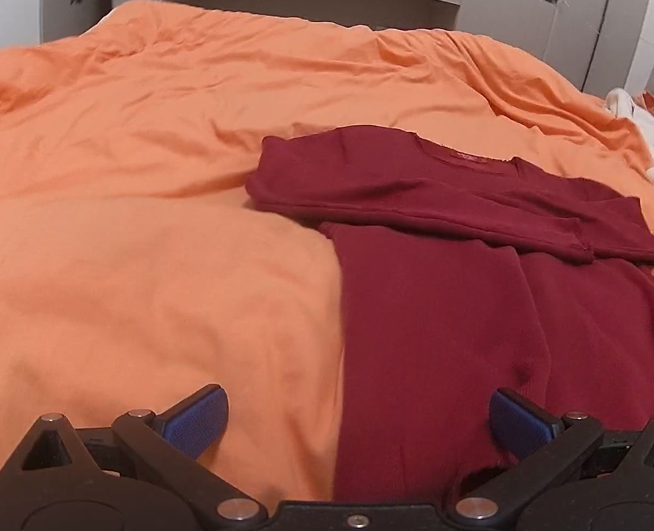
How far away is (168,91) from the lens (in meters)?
0.699

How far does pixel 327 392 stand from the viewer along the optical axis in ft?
0.529

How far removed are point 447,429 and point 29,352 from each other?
17.2 centimetres

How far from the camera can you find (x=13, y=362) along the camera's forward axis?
12.8 centimetres

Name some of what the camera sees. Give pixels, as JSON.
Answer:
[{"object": "maroon shirt", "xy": [462, 311]}, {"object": "orange duvet", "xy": [109, 191]}]

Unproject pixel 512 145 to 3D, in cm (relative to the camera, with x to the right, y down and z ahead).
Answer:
(32.2, -21.8, 64.2)

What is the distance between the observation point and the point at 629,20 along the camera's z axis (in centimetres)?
139.0

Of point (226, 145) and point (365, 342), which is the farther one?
point (226, 145)

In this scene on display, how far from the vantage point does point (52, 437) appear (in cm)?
7.8

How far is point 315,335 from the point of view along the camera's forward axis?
0.599ft

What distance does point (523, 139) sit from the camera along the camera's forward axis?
675 mm

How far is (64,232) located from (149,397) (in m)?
0.119

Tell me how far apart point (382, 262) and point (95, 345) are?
0.176 m

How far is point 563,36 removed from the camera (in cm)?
153.5

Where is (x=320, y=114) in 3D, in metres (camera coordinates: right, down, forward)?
(-0.014, -0.242, 0.620)

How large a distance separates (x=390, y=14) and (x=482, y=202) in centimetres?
175.2

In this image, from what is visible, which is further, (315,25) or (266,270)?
(315,25)
